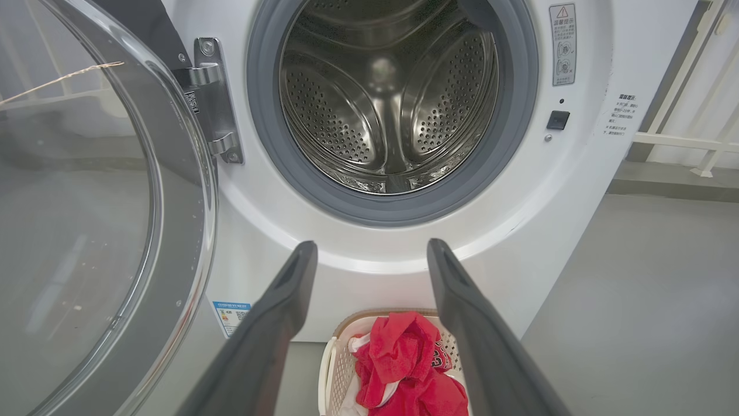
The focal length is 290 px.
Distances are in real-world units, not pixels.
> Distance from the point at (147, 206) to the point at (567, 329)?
roughly 830 mm
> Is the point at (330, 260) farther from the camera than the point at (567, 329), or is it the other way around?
The more distant is the point at (567, 329).
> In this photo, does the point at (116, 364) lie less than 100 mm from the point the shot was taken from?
No
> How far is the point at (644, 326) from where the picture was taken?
650 mm from the camera.
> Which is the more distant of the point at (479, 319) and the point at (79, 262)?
The point at (79, 262) is the farther one.
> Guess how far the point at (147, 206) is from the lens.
The depth is 248 mm.
